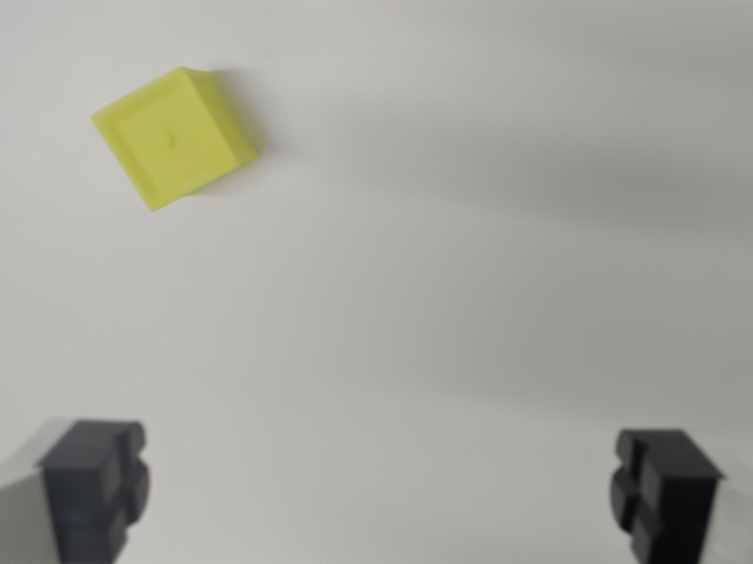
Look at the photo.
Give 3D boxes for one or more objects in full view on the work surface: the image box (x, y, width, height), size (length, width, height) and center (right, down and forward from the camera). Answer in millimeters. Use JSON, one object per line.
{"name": "yellow cube", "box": [92, 67, 166, 143], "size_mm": [58, 55, 52], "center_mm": [-104, -79, 331]}

